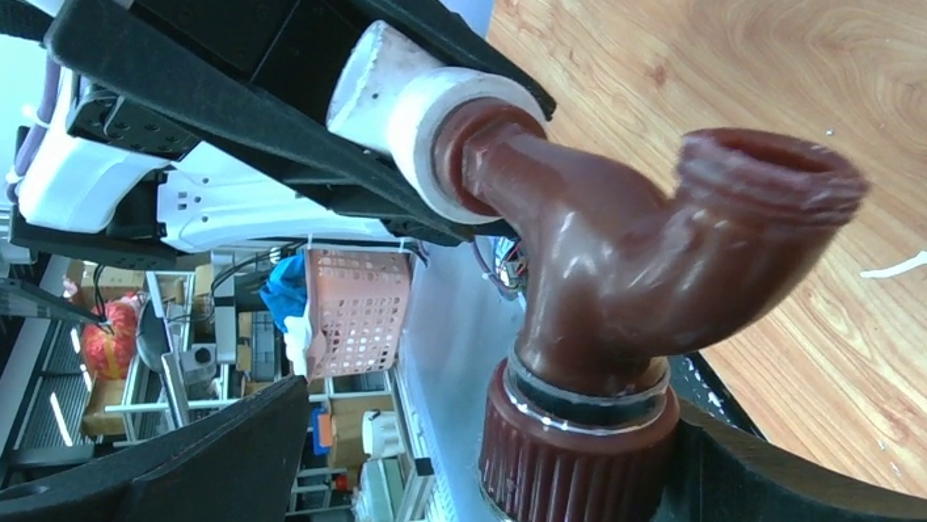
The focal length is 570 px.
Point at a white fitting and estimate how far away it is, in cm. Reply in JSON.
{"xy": [388, 59], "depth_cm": 15.0}
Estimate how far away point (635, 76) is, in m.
0.403
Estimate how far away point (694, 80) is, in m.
0.347
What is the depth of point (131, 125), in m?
0.286
